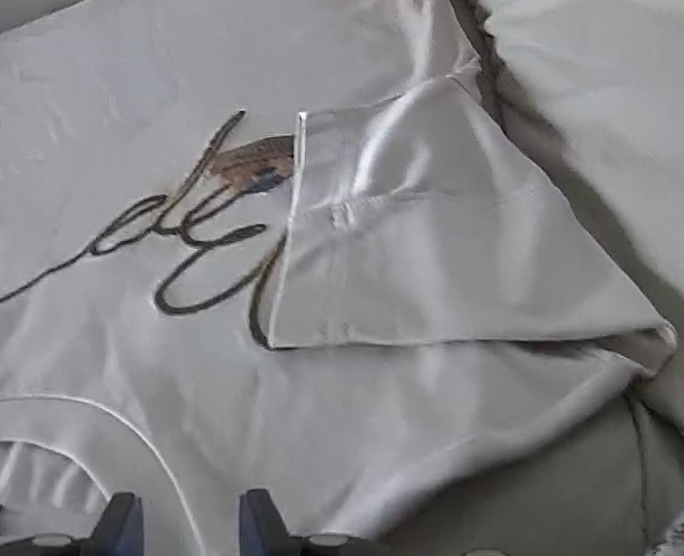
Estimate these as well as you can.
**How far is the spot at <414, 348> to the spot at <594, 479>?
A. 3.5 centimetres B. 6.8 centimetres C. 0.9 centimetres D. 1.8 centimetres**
B.

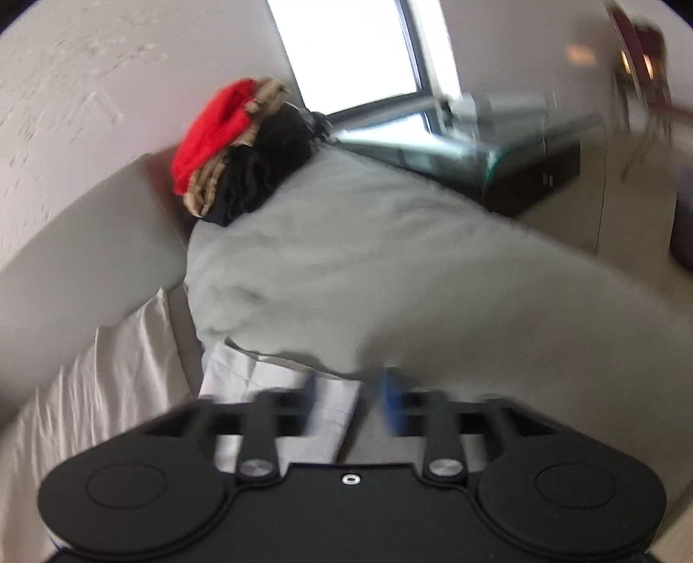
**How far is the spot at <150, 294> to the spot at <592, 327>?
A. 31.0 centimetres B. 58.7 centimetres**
B.

